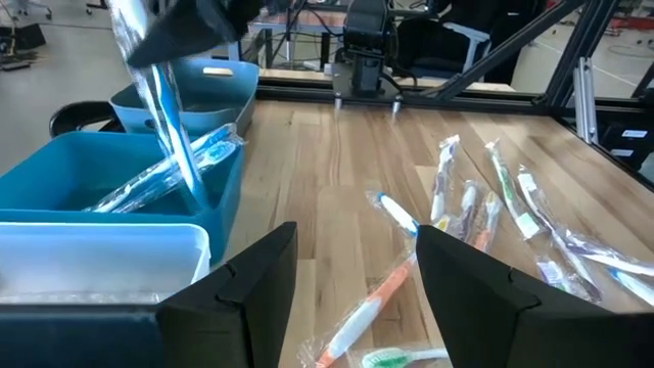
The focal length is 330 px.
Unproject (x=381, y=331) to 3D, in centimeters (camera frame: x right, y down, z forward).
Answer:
(4.1, 11.2, 25.5)

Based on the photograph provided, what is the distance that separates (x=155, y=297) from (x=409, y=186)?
298 millimetres

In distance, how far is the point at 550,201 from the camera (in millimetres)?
408

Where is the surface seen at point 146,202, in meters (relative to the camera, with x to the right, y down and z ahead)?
(-0.173, 0.015, 0.311)

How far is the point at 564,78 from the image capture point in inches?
23.47

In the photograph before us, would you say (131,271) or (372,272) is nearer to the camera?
(131,271)

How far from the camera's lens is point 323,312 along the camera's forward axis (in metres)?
0.27

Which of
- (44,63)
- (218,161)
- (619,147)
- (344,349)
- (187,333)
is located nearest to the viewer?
(187,333)

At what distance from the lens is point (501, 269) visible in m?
0.07

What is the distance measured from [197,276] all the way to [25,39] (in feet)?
15.21

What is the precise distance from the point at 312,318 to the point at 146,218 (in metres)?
0.15

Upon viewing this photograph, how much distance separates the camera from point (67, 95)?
2692mm

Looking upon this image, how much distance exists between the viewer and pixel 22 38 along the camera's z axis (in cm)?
334.4

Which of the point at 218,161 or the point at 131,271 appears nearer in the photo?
the point at 131,271

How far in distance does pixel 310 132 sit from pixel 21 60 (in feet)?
13.79

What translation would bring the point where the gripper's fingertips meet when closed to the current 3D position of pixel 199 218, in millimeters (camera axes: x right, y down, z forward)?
(-108, 5, 141)

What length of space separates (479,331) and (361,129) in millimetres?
486

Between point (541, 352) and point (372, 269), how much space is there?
256 mm

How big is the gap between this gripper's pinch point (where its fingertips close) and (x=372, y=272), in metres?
0.20

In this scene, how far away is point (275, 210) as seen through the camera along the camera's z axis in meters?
0.36

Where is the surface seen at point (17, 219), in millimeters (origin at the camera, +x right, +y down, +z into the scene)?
(-231, 24, 243)

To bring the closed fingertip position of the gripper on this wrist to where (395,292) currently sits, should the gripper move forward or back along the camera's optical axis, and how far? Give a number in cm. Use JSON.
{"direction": "forward", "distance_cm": 17.5}

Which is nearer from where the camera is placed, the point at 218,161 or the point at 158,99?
the point at 158,99

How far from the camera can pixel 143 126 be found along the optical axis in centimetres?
37.5

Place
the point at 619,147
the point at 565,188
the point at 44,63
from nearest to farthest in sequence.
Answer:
1. the point at 565,188
2. the point at 619,147
3. the point at 44,63

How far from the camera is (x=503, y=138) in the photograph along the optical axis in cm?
54.3

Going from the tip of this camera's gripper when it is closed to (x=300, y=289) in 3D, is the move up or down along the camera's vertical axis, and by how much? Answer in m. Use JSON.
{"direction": "down", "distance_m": 0.069}
